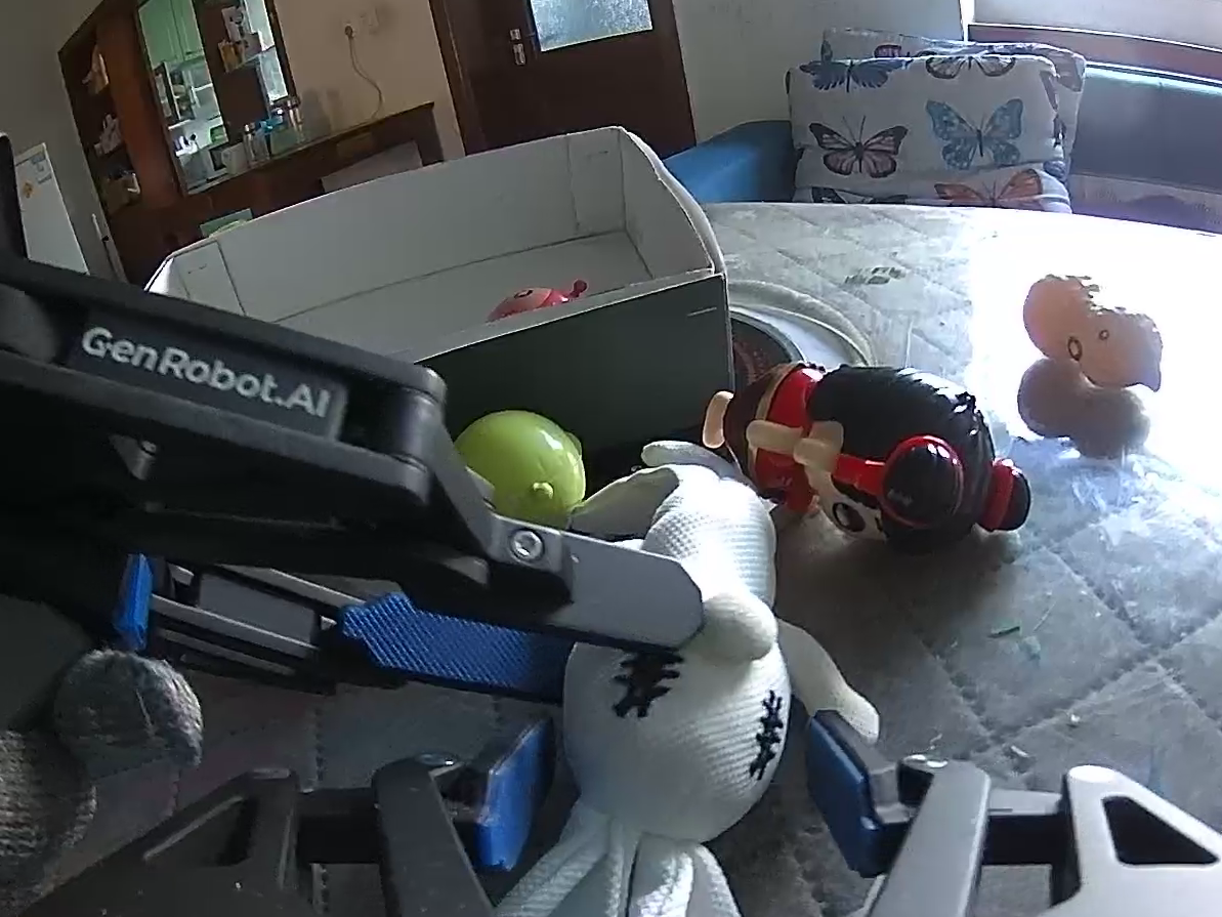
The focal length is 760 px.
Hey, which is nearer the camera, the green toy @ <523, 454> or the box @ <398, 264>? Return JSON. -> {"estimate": "green toy"}
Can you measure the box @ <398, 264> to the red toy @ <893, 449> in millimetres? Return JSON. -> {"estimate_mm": 336}
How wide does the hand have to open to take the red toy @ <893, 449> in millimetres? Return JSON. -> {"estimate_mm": 48}
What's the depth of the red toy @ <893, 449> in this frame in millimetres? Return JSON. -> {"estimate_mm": 188}
